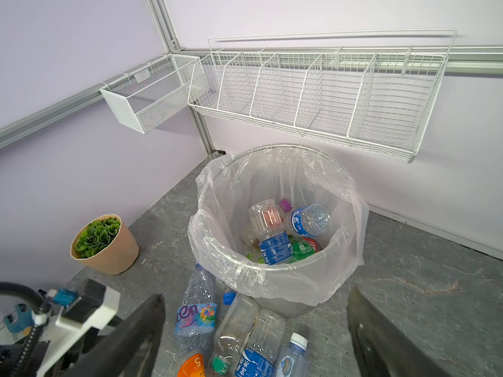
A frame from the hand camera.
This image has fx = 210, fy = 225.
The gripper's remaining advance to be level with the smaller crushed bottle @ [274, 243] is 276 millimeters.
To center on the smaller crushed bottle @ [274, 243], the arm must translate right.
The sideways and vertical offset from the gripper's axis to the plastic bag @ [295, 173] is 92 millimeters right and 101 millimeters down.
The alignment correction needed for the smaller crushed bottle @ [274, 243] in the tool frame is 43 millimeters right and 209 millimeters down.
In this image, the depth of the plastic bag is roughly 463 millimeters.
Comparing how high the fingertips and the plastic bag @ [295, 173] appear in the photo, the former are lower.
